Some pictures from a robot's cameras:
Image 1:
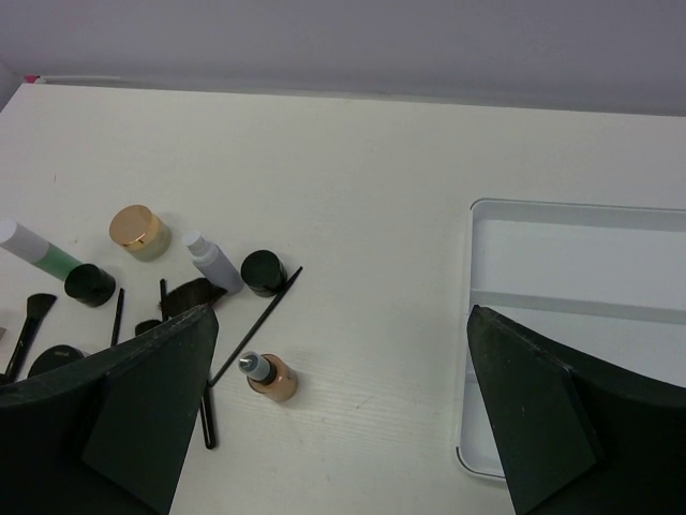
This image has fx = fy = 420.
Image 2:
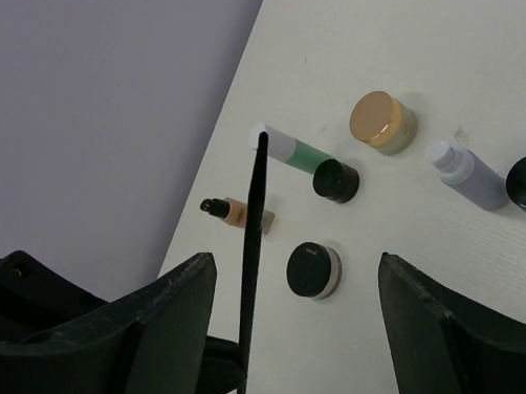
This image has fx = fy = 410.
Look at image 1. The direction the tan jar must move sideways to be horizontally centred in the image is right.
